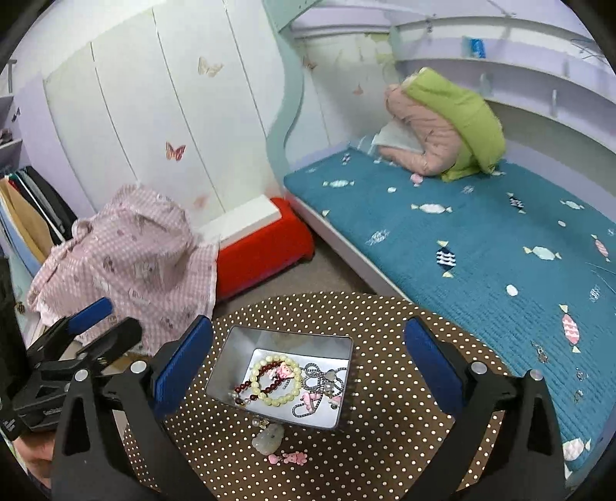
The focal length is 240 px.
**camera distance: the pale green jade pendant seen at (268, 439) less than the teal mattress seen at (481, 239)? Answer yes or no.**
Yes.

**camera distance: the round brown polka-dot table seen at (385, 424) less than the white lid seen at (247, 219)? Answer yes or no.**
Yes.

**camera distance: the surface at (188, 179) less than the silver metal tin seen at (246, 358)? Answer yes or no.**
No.

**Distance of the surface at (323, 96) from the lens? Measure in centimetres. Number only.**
126.6

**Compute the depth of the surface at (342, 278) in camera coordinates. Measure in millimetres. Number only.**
1289

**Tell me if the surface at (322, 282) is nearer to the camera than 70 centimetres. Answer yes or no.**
No.

